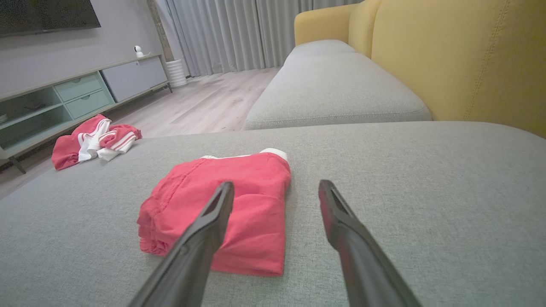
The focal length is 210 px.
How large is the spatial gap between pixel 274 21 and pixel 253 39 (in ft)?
1.331

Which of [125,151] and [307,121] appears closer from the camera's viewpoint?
[125,151]

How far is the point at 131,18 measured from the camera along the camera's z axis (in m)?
2.584

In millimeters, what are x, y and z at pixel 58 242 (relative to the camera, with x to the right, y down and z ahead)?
(-285, 95, 266)

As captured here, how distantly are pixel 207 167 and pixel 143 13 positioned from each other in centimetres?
367.1

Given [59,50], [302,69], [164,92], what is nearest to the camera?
[302,69]

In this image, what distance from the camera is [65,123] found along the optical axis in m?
1.671

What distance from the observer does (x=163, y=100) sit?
8.445 ft

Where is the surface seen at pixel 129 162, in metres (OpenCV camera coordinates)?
(-0.288, -0.016, 0.415)

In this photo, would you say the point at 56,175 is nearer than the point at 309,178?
No

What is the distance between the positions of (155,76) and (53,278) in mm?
2969

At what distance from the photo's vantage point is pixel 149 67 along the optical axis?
2.489m

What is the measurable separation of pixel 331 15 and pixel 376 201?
2.733m

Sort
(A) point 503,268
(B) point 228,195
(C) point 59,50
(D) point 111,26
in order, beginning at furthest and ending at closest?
(D) point 111,26 > (C) point 59,50 > (A) point 503,268 > (B) point 228,195

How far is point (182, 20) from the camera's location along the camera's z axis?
3349 mm

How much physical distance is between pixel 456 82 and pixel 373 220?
1.678ft

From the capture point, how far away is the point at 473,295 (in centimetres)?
15.5

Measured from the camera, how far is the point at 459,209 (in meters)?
0.217

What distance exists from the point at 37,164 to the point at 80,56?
4.129 feet

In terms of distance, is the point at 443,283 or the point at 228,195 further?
the point at 443,283

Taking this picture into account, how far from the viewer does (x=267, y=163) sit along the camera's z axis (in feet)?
0.865

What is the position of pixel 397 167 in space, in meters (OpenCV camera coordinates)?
(0.169, -0.004, 0.284)

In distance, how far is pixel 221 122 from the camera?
164.0cm
